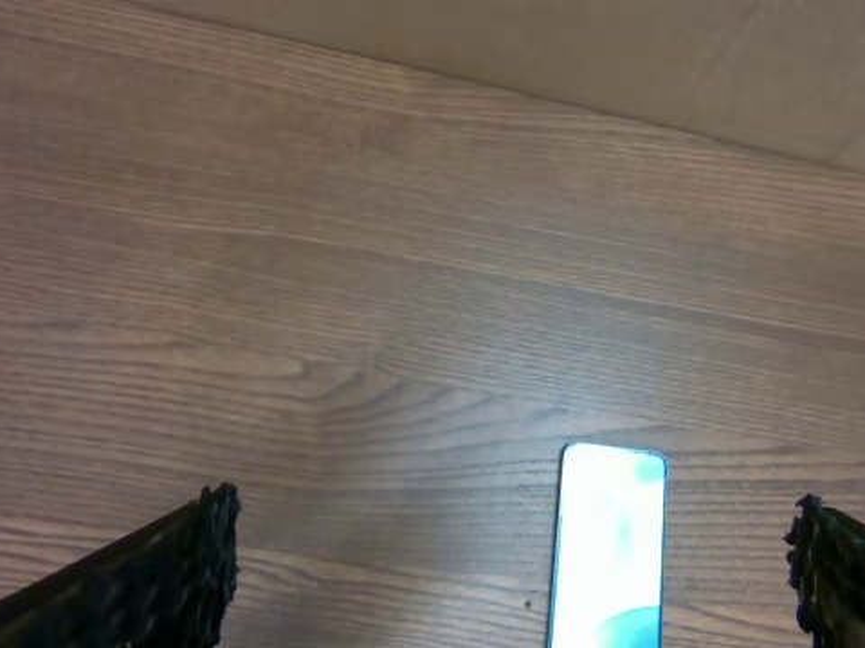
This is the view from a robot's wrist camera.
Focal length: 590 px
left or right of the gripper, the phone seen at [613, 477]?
right
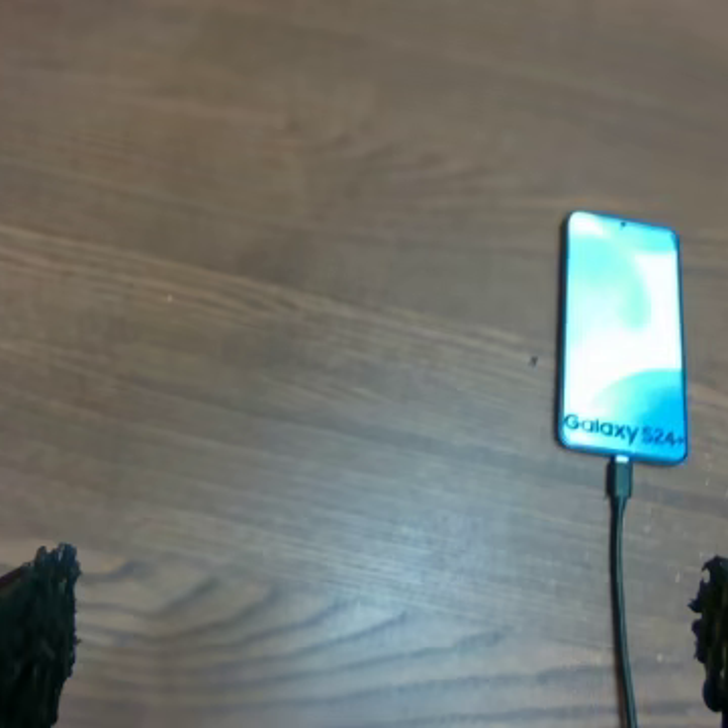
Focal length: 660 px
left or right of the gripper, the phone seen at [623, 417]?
right
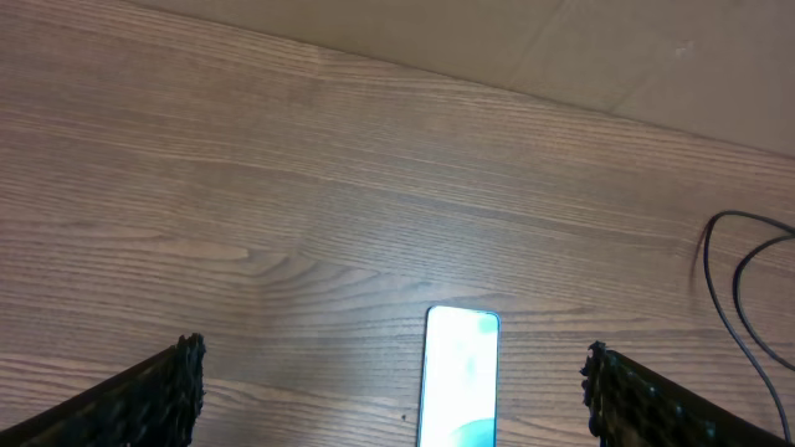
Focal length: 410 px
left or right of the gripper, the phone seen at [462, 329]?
right
